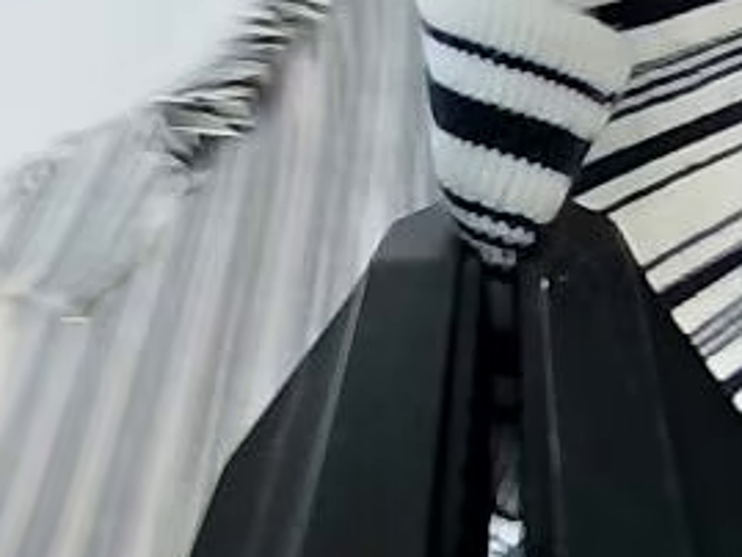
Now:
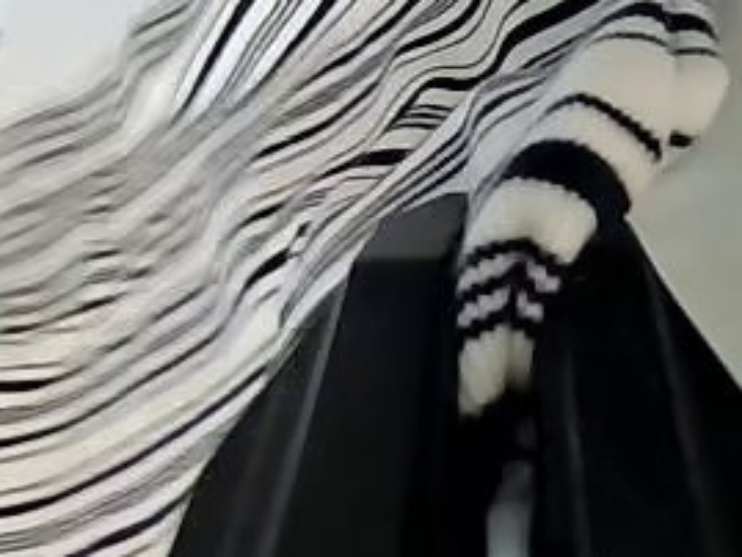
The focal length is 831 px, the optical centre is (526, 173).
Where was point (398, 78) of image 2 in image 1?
hidden
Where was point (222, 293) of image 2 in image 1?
hidden
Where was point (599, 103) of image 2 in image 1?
moved
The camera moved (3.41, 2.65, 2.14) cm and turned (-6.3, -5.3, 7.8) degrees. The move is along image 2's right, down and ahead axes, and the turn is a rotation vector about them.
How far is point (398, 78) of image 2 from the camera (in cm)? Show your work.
Match in image 1: hidden, so can't triangulate
Depth by eye ≈ 18.6 cm
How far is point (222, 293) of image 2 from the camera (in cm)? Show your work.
Match in image 1: hidden, so can't triangulate
Depth by eye ≈ 21.9 cm
